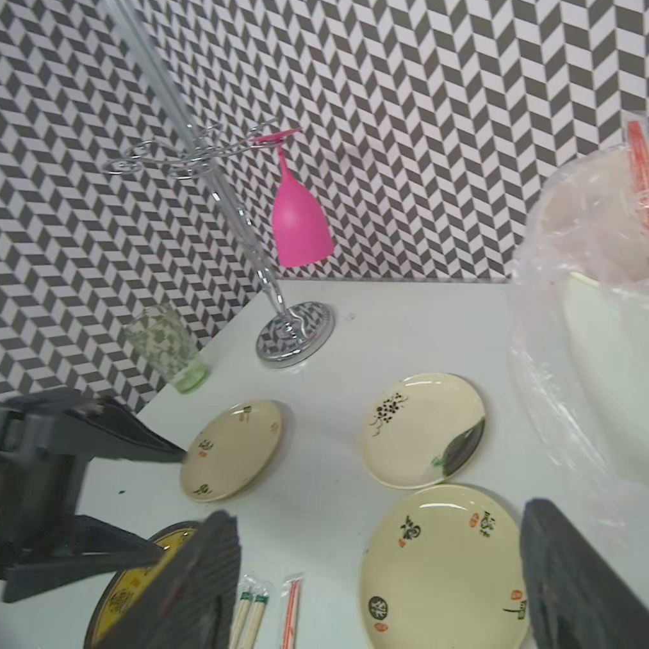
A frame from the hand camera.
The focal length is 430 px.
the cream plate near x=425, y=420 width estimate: 14.9 centimetres.
